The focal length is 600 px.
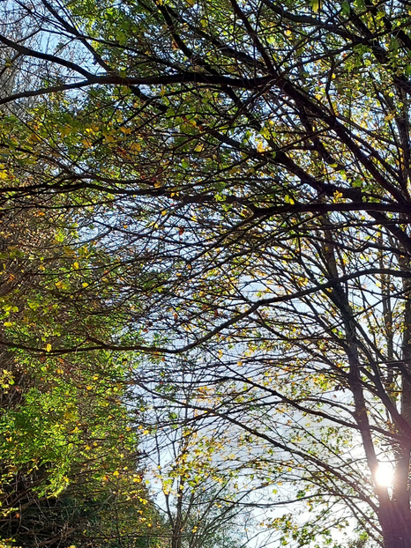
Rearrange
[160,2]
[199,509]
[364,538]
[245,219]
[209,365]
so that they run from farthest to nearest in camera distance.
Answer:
1. [199,509]
2. [364,538]
3. [209,365]
4. [245,219]
5. [160,2]

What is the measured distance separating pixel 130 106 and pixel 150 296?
1558mm

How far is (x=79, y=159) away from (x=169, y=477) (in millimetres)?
5889

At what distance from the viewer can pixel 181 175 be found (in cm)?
469

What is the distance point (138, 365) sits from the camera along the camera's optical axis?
9914mm

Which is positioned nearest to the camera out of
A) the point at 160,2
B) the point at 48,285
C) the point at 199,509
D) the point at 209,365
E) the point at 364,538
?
the point at 160,2

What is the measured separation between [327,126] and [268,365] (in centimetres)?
346

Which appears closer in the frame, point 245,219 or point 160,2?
point 160,2

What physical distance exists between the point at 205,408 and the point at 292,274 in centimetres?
264

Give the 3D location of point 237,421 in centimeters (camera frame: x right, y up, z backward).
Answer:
(46, -212, -833)

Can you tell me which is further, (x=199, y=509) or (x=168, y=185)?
(x=199, y=509)

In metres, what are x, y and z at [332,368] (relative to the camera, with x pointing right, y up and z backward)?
(1.92, -1.44, -8.84)

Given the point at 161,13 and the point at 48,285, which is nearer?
the point at 161,13

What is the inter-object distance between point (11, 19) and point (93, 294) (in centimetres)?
220

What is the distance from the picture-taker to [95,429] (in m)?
9.31

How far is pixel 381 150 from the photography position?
801 cm

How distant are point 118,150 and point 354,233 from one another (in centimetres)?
473

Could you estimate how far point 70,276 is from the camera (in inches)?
217

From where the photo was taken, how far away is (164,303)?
18.7 ft

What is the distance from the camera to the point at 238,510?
11.0 m

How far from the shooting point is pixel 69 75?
5290 millimetres

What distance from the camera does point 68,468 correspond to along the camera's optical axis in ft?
37.5

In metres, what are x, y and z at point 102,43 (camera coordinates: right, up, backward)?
(-0.65, 1.46, -4.07)
